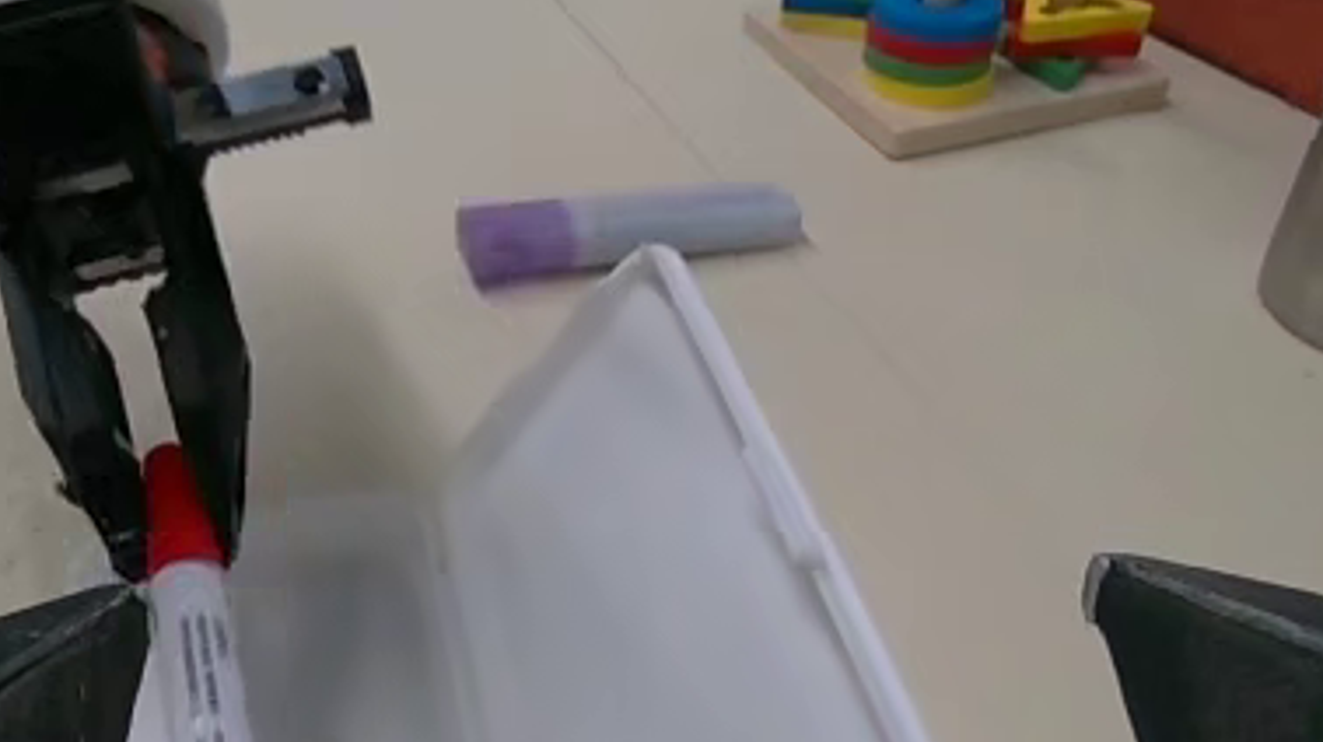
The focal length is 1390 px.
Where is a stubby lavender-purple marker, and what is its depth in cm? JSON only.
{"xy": [575, 232], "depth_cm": 45.3}
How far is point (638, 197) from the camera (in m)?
0.466
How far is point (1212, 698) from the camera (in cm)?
8.6
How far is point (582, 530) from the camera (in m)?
0.296
